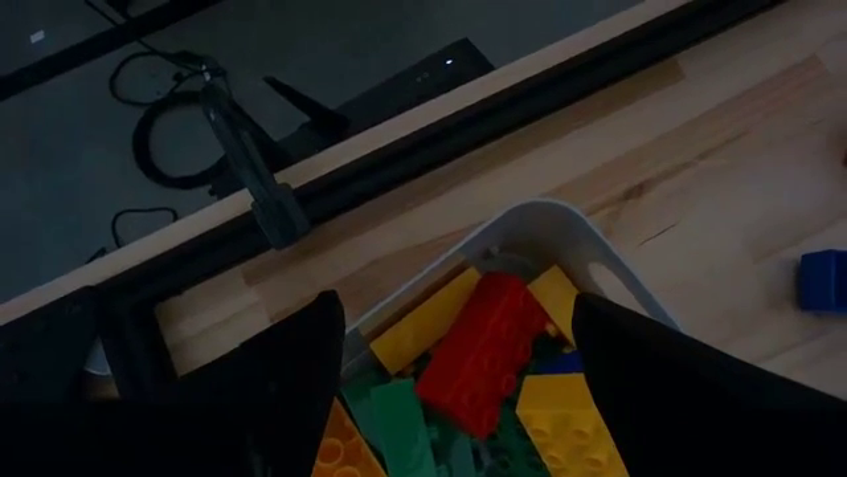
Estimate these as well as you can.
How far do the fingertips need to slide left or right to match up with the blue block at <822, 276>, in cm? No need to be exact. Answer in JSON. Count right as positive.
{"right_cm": 20}

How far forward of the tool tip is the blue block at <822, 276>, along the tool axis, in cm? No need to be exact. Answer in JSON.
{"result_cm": 11}

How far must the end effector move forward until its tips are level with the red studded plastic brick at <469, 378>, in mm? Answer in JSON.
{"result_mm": 44}

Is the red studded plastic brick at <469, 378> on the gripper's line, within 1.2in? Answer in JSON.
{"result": false}

